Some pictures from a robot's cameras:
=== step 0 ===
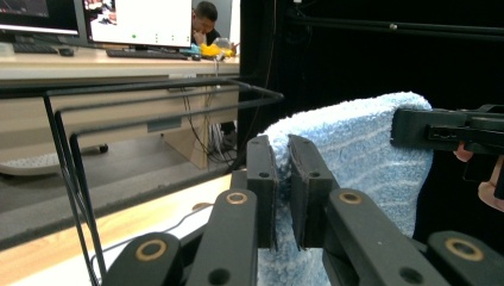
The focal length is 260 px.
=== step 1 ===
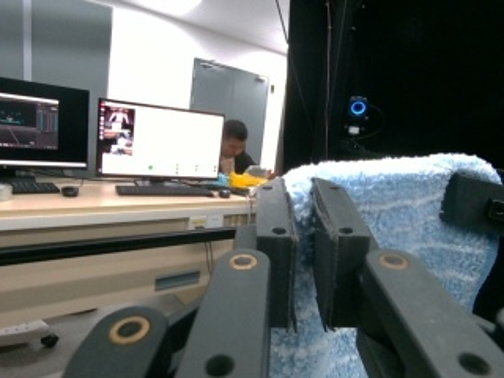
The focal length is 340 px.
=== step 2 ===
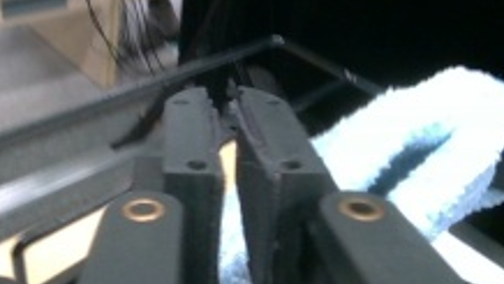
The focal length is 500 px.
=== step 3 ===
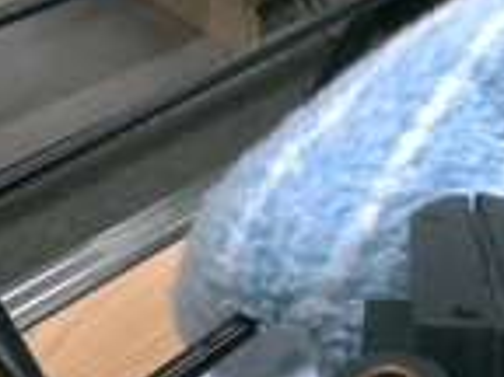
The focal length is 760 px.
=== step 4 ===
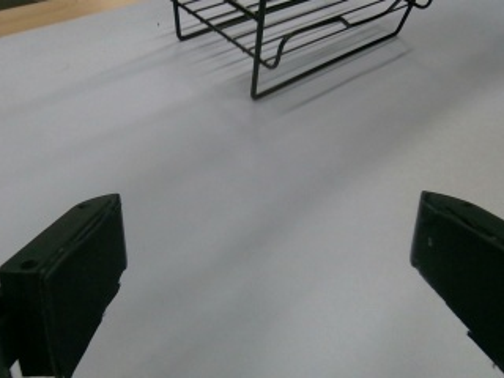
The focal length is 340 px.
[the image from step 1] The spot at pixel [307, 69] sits 1.35 meters from the camera.
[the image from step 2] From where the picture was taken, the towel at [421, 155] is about 0.18 meters away.
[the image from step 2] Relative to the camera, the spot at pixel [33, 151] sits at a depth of 1.43 meters.
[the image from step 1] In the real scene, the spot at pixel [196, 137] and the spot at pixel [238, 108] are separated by 3.30 meters, point to point.
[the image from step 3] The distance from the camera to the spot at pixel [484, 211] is 0.10 meters.
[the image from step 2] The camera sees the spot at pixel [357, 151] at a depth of 0.17 meters.
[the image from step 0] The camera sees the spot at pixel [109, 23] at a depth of 1.44 meters.
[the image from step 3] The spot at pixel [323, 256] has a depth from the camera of 0.12 meters.
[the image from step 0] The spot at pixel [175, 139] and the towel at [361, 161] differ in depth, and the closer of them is the towel at [361, 161].
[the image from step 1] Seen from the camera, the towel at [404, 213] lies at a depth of 0.16 meters.
